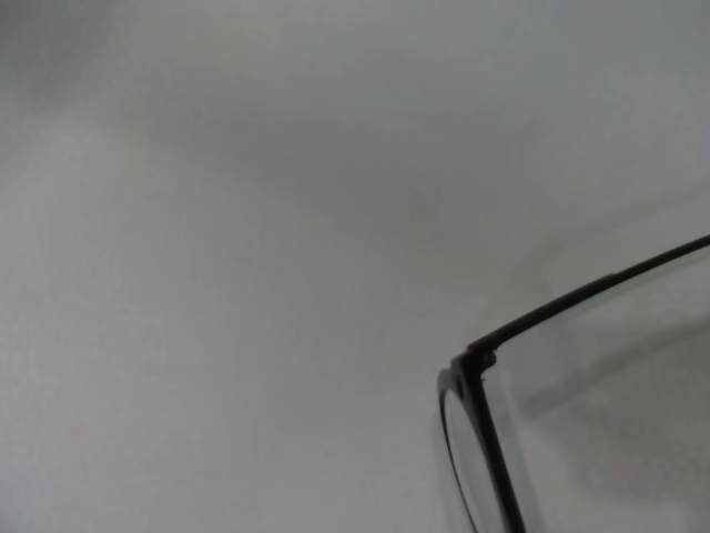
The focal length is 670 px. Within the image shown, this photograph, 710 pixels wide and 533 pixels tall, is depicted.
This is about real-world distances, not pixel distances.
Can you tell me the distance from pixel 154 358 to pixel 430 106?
115 mm

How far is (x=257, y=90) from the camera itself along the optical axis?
0.213m

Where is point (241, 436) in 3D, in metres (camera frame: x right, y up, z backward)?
(-0.036, -0.050, -0.199)

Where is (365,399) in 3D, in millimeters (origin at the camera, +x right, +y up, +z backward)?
(1, -39, -202)

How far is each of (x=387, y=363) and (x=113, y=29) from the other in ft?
0.445

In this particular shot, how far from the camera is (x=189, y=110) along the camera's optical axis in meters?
0.211

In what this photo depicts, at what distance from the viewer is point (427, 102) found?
0.702ft

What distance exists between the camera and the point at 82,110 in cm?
21.0

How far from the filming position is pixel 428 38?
0.711 feet

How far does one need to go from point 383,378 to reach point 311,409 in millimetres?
23

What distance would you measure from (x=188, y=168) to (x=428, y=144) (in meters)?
0.075

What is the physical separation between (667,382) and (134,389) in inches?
6.26

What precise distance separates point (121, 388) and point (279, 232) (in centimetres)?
6.5

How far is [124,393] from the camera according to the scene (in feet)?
0.655

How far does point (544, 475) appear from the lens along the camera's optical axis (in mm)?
199

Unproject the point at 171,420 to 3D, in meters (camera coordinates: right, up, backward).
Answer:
(-0.056, -0.045, -0.199)

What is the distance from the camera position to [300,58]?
215 millimetres

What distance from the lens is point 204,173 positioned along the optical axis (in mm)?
209
